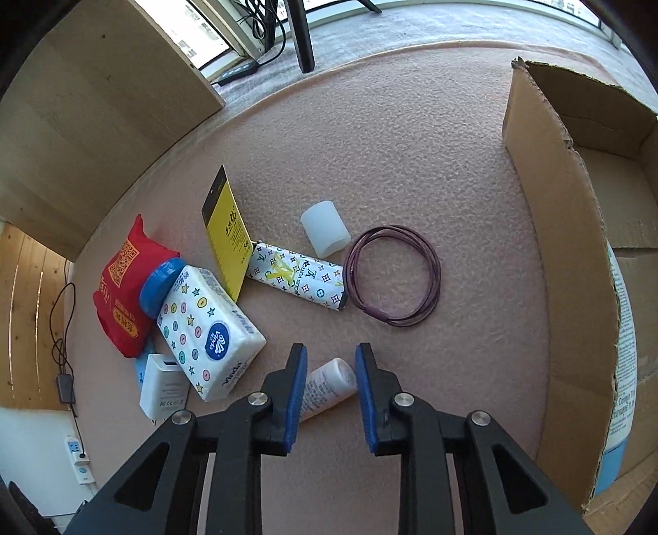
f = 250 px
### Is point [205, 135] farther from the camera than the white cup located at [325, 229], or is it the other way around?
point [205, 135]

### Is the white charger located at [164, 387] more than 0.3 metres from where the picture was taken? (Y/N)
N

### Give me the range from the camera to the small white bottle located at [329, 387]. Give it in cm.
11.3 centimetres

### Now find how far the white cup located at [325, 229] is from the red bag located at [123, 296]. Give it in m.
0.172 metres

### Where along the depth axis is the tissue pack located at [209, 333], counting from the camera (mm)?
130 millimetres

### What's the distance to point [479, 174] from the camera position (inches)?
4.8 inches

